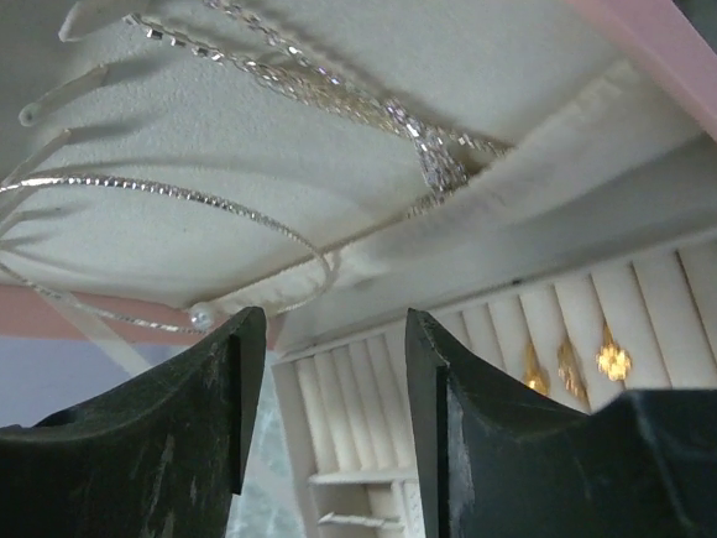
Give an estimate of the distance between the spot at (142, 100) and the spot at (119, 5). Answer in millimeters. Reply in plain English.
About 27 mm, straight-line.
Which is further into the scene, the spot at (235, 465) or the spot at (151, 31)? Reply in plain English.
The spot at (235, 465) is more distant.
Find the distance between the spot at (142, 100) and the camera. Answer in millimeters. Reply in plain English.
Approximately 110 mm.
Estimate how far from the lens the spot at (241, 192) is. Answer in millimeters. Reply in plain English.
Looks like 152 mm.
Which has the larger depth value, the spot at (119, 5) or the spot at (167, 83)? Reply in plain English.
The spot at (167, 83) is further away.
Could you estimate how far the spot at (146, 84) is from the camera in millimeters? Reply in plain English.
Depth: 106 mm.
